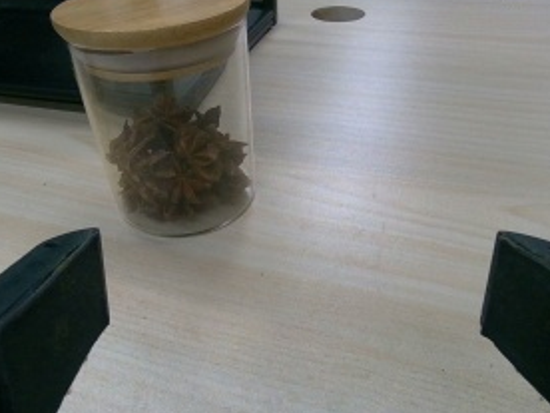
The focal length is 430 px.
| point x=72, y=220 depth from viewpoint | 19.1 centimeters |
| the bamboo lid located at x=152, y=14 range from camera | 13.7 centimeters |
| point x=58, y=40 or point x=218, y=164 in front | point x=218, y=164 |
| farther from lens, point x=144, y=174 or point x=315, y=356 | point x=144, y=174 |
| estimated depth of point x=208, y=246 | 17.7 centimeters |
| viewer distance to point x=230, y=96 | 15.7 centimeters |
